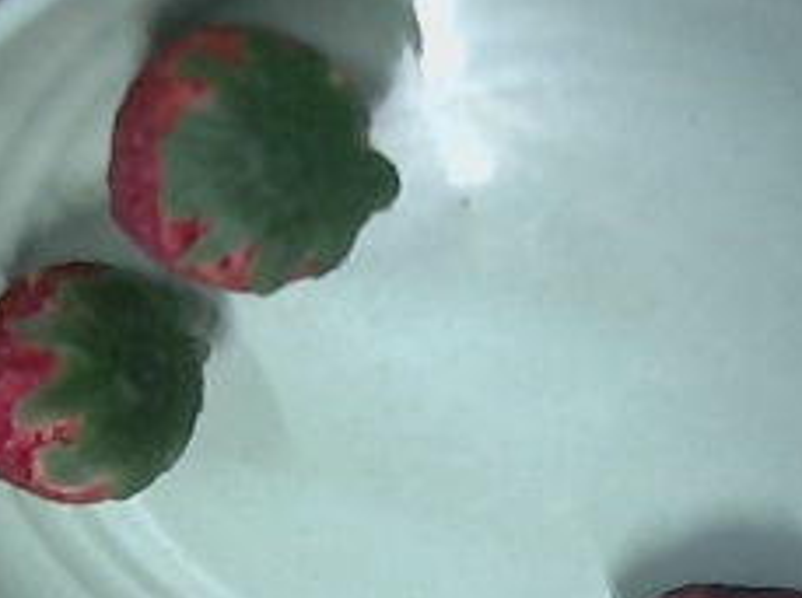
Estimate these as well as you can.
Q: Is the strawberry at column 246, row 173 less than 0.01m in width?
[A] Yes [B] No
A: [B] No
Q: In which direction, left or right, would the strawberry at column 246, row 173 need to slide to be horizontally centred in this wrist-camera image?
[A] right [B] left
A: [A] right
